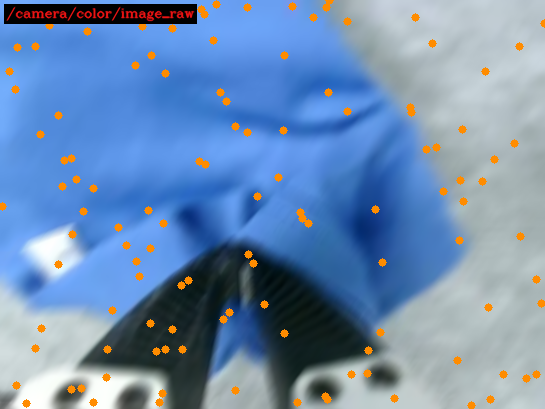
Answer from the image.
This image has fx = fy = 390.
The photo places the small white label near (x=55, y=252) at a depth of 150 millimeters.
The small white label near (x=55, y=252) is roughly 20 millimeters across.
